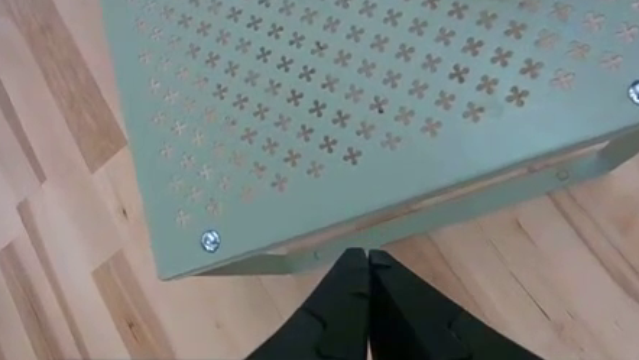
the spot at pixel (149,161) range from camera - 213 millimeters
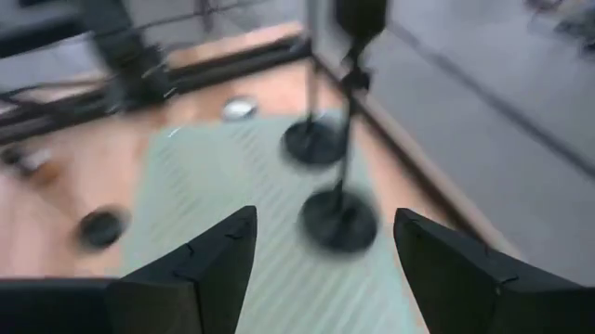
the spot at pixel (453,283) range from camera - 72 millimeters
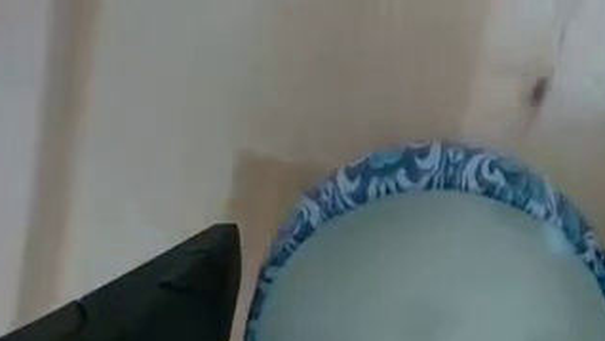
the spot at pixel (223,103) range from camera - 127 millimeters
